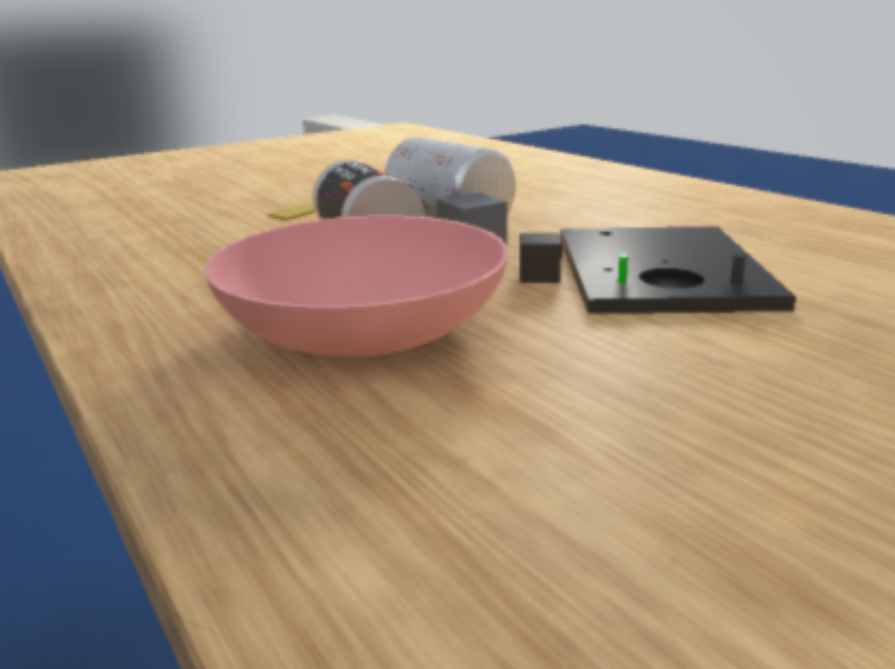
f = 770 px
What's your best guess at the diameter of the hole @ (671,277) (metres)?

0.044

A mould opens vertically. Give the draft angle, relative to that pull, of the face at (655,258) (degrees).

88

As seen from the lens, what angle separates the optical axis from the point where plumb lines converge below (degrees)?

67

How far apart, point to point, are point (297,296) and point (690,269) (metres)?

0.274

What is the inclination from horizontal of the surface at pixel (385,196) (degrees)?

90

